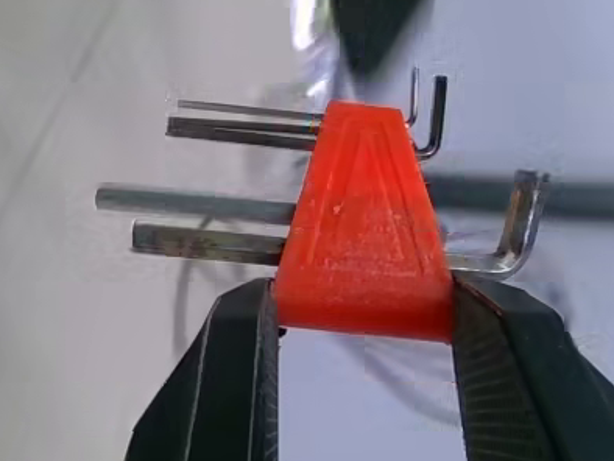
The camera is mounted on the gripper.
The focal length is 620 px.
From the camera's point of view, is pixel [310, 178] or pixel [510, 307] farther away?
Pixel [310, 178].
Depth-wise, pixel [356, 151] or pixel [231, 295]: which comes first?
Pixel [231, 295].
I need to know if the block at [365, 229] is closer than 20 cm to the camera. Return a boolean.
True
Need to know if pixel [190, 387] is further from the camera than pixel [354, 290]. Return a boolean.
False
Work out how far pixel [240, 387] is from the camera's viewpoint. Round it.
Approx. 7 cm.
In three-dimensional space, how far apart are pixel [354, 290] and pixel [310, 178]? Round it.
Approx. 3 cm.
